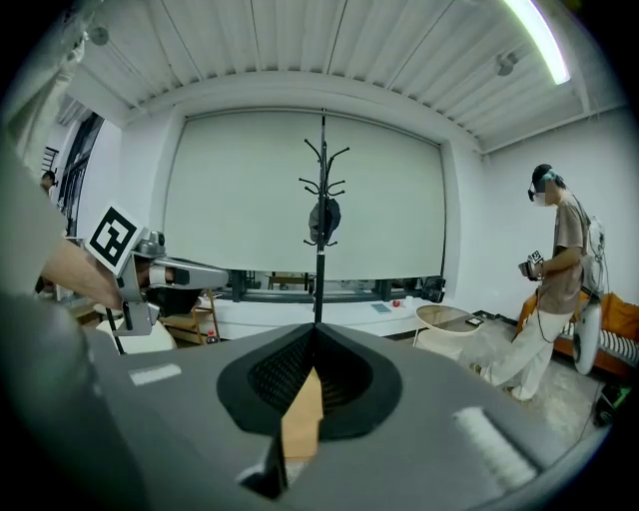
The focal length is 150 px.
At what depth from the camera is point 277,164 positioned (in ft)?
4.483

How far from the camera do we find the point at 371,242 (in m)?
1.527

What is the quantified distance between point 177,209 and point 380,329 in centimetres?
247.3

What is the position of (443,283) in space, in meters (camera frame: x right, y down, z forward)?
(1.576, 0.454, 1.516)

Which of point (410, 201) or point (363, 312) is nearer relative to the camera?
point (363, 312)

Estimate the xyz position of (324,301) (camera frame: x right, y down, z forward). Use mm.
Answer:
(96, 597, 1592)

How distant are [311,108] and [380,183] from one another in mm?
1161

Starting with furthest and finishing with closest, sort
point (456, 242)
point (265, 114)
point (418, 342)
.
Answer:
point (456, 242), point (265, 114), point (418, 342)

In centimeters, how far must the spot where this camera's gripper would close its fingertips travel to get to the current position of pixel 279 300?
156.7

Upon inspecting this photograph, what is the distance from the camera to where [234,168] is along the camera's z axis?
1311 mm

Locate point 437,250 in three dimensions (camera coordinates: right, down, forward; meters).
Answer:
(1.600, 0.036, 1.677)

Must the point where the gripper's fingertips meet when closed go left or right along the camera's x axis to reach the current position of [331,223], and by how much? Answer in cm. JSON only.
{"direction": "right", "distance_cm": 10.3}

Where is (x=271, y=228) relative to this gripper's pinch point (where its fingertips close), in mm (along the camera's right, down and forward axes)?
(-420, -236, 1288)

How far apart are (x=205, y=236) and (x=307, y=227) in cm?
102.9

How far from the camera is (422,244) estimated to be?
1.631 m

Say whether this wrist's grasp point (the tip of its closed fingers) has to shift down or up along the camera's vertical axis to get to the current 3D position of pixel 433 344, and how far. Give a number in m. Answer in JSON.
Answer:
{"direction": "down", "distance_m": 0.801}

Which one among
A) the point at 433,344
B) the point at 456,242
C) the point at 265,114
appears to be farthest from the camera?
the point at 456,242

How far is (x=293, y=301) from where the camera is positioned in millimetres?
1551

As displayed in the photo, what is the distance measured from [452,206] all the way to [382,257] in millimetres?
1251

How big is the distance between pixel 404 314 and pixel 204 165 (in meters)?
2.618

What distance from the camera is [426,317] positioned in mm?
1079

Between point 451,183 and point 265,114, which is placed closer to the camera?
point 265,114

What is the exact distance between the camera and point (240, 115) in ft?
4.167

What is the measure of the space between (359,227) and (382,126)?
4.350 feet

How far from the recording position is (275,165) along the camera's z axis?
1365 mm

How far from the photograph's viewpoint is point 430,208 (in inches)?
63.93

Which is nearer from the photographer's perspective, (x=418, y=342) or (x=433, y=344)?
(x=433, y=344)
